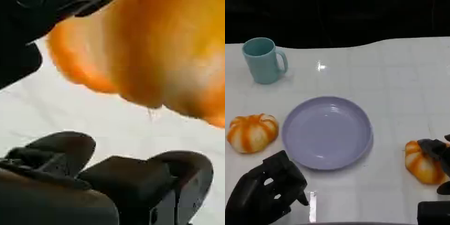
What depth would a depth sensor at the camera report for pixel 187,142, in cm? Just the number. 29.0
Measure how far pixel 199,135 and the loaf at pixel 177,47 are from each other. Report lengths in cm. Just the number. 13.8
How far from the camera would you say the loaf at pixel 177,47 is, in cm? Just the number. 14.5
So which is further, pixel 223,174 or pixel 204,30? pixel 223,174
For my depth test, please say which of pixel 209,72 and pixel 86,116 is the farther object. pixel 86,116
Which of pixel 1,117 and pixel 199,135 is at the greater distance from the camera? pixel 1,117
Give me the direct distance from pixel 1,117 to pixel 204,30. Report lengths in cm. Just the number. 28.3
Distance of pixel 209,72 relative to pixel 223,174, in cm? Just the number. 18.9
